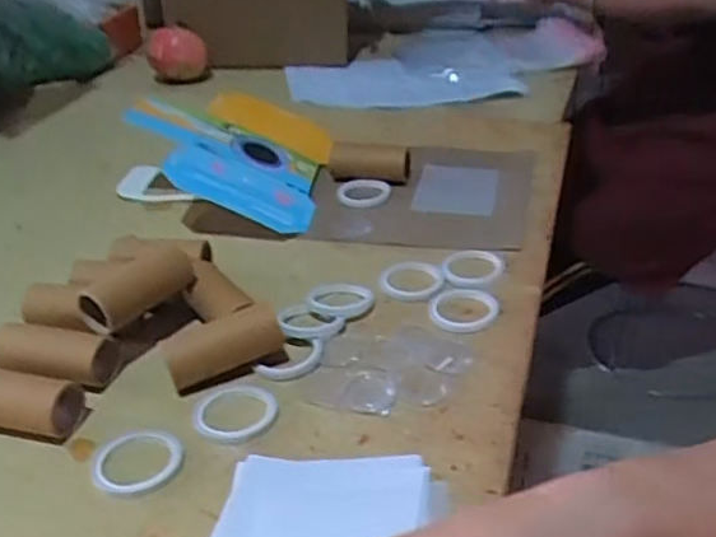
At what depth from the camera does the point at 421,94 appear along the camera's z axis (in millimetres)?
1050

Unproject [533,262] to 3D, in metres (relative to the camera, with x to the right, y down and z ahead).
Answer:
(0.134, -0.004, 0.583)

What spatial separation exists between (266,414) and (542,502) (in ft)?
0.771

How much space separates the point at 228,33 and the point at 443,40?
326 mm

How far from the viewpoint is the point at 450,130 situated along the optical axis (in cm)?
80.8

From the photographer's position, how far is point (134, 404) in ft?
1.518

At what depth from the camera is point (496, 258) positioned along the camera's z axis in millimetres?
577

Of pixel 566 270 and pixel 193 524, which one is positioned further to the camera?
pixel 566 270

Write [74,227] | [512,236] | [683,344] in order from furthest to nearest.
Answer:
1. [683,344]
2. [74,227]
3. [512,236]

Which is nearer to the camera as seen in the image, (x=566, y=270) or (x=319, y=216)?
(x=319, y=216)

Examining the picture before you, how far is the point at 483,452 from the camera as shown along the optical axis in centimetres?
41.0

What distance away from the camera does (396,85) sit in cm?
103.8

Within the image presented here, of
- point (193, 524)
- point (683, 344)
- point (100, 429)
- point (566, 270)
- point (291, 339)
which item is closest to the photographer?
point (193, 524)

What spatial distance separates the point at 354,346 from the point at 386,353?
2.3 centimetres

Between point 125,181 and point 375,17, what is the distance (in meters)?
0.539

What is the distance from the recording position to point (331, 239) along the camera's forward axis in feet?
2.076

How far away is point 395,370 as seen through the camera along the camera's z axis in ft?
1.549

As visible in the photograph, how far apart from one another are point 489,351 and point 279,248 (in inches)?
8.56

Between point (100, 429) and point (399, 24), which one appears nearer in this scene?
point (100, 429)

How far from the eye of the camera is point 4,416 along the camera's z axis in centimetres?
44.0

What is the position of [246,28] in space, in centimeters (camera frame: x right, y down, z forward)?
(-15.5, -33.3, 108.3)

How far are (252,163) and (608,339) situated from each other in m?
1.269

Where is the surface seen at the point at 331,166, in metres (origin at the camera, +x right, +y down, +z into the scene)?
(-0.025, -0.099, 0.749)
